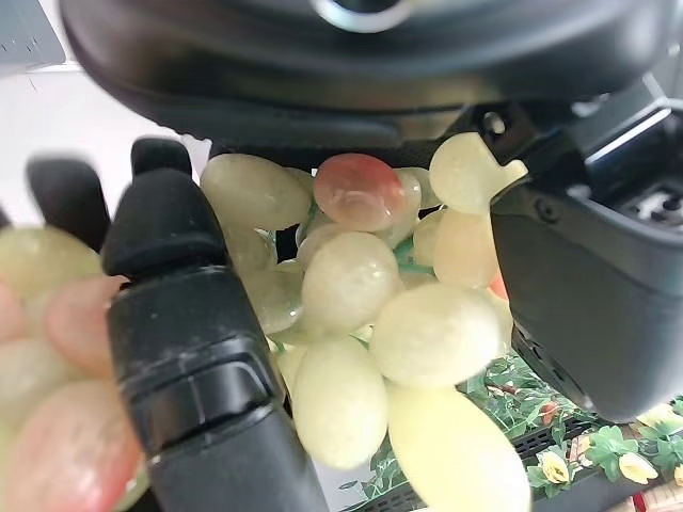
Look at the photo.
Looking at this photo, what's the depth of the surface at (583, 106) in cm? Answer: 5.2 cm
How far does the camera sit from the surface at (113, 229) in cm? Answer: 6.4 cm
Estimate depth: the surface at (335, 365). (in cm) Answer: 7.5 cm
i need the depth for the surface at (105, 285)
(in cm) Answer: 6.5 cm
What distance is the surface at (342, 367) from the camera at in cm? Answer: 7.5 cm
